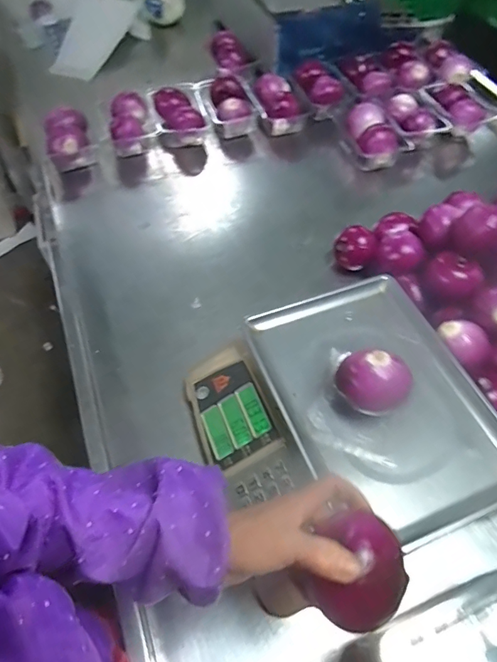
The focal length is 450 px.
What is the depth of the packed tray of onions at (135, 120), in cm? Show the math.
Edge pixels: (130, 91), (130, 157)
Physical size ≈ 14.7 cm
Size in the image = 157 - 91 = 66 px
Distance = focal length * physical size / size in the image = 450 * 14.7 / 66 = 100.2 cm
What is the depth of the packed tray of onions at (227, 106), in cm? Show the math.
Edge pixels: (216, 75), (245, 136)
Physical size ≈ 16.0 cm
Size in the image = sqrt((245 - 216)^2 + (136 - 75)^2) = 68 px
Distance = focal length * physical size / size in the image = 450 * 16.0 / 68 = 105.9 cm
